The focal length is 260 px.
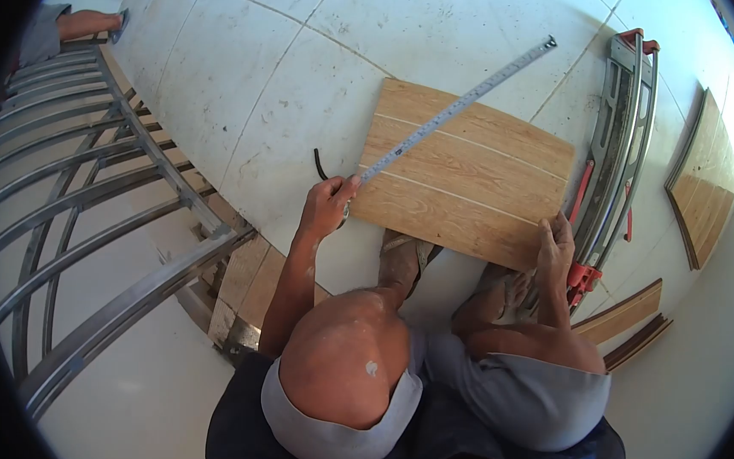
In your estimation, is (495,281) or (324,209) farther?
(495,281)

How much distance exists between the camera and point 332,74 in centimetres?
47.4

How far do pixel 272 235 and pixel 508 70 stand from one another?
2.100 ft

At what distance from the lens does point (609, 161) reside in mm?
347

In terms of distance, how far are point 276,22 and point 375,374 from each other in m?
0.699

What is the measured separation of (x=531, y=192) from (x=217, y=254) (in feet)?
2.248

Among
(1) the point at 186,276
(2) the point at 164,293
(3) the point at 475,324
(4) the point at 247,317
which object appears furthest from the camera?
(4) the point at 247,317

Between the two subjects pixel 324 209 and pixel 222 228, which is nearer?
pixel 324 209

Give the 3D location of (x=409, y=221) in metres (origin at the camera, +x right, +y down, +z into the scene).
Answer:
(0.079, -0.014, 0.487)

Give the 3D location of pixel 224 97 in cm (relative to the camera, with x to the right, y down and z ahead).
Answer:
(-39.0, -34.7, 56.6)

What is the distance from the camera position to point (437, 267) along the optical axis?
2.004 feet

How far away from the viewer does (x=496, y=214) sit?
1.465ft

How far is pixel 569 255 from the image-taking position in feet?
1.150

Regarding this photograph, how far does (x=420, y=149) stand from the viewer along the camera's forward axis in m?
0.456

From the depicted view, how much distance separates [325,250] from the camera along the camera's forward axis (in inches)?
30.93

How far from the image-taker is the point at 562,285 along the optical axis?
0.342m

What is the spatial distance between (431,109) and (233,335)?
1136 millimetres

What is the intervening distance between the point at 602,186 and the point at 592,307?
0.358m

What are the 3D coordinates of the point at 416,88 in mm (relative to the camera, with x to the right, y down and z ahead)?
(90, -262, 434)

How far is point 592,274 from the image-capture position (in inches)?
15.02

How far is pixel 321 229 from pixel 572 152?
1.676 ft

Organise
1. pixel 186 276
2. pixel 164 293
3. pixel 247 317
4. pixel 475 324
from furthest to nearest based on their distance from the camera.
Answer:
pixel 247 317, pixel 475 324, pixel 186 276, pixel 164 293
